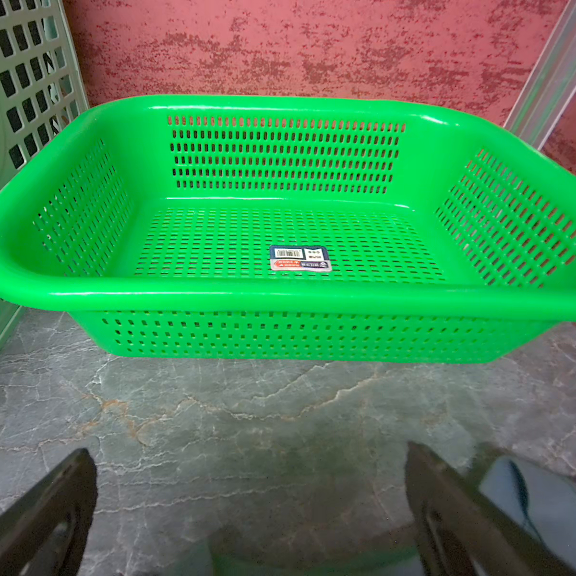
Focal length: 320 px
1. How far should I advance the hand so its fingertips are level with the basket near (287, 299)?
6.2 centimeters along the approach axis.
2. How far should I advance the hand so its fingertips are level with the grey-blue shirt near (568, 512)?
4.0 centimeters along the approach axis.
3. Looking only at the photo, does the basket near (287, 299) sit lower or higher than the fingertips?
The basket near (287, 299) is higher in the photo.
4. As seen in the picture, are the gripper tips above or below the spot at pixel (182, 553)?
In the picture, the gripper tips are above the spot at pixel (182, 553).
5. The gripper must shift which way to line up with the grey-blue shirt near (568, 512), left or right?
Right, no doubt.
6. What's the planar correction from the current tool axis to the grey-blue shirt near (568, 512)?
Go 17.0 centimeters right and 8.9 centimeters down.
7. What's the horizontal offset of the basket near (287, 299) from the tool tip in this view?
1.8 centimeters right, approximately.
